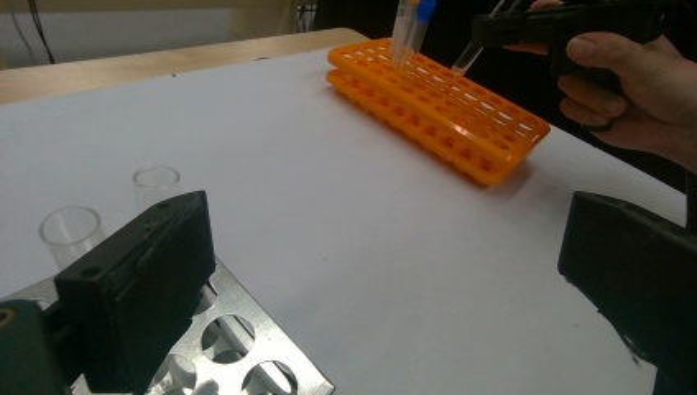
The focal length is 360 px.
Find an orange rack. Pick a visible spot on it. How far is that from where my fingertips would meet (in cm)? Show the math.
Where the fingertips would meet: at (378, 221), depth: about 11.4 cm
Orange rack: at (462, 122), depth: about 35.8 cm
Forward = object depth - fingertip depth = 35.8 - 11.4 = 24.4 cm
Right of the fingertips: about 10.5 cm
Down from the fingertips: about -8.3 cm
Straight-line distance = sqrt(forward^2 + right^2 + down^2) = sqrt(24.4^2 + 10.5^2 + (-8.3)^2) = 27.8 cm
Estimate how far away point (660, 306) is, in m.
0.066
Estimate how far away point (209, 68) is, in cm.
42.0
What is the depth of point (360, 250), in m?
0.269
